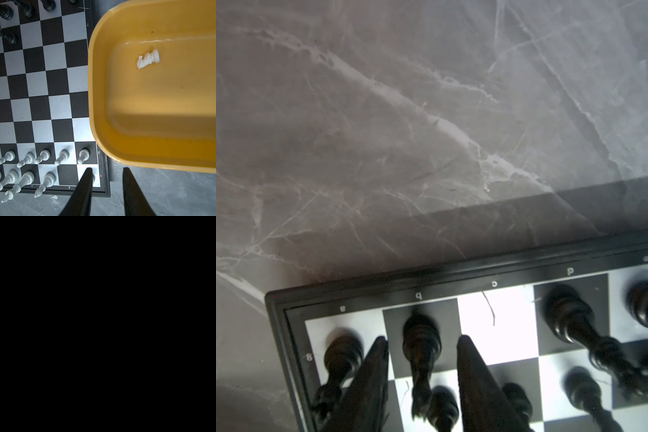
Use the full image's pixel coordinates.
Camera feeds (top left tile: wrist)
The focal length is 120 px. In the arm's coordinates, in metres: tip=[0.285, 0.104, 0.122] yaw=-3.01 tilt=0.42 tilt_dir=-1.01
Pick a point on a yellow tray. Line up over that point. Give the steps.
Yellow tray: pixel (181, 159)
Spot straight below the gripper: (114, 144)
Error right in the picture ≈ 0.076 m
Error up in the picture ≈ -0.010 m
Picture right, in the arm's axes = (cos(yaw), sin(yaw)) = (cos(-3.01), sin(-3.01)) = (-0.991, -0.131)
Picture up, in the arm's axes = (-sin(yaw), cos(yaw)) = (0.131, -0.991)
Move = error right × picture right + error up × picture up = 0.076 × (-0.991, -0.131) + (-0.010) × (0.131, -0.991) = (-0.077, 0.000) m
Target = tip + move = (0.285, 0.104) + (-0.077, 0.000) = (0.208, 0.104) m
Length of the move = √((-0.077)² + 0.000²) = 0.077 m
Already lined up (within 0.02 m)? 0.077 ≥ 0.02, so no
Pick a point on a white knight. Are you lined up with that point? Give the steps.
White knight: pixel (146, 60)
Spot straight below the gripper: (114, 144)
Error right in the picture ≈ 0.042 m
Error up in the picture ≈ 0.103 m
Picture right, in the arm's axes = (cos(yaw), sin(yaw)) = (cos(-3.01), sin(-3.01)) = (-0.991, -0.131)
Picture up, in the arm's axes = (-sin(yaw), cos(yaw)) = (0.131, -0.991)
Move = error right × picture right + error up × picture up = 0.042 × (-0.991, -0.131) + 0.103 × (0.131, -0.991) = (-0.028, -0.108) m
Target = tip + move = (0.285, 0.104) + (-0.028, -0.108) = (0.257, -0.004) m
Length of the move = √((-0.028)² + (-0.108)²) = 0.112 m
Lined up (within 0.02 m)? 0.112 ≥ 0.02, so no
